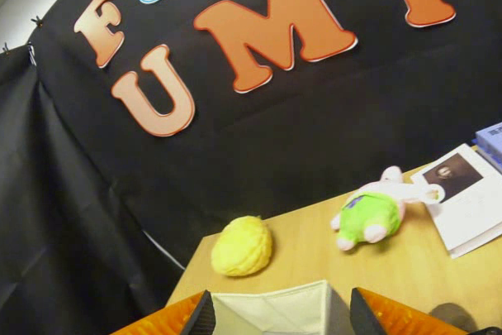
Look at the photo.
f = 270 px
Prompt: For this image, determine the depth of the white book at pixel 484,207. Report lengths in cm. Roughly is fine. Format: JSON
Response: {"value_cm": 37}

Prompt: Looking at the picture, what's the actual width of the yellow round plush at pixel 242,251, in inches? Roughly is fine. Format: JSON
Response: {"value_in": 5}

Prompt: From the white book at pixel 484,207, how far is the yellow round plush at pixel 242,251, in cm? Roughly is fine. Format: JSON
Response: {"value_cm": 49}

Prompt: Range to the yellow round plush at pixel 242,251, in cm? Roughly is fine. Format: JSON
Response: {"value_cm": 57}

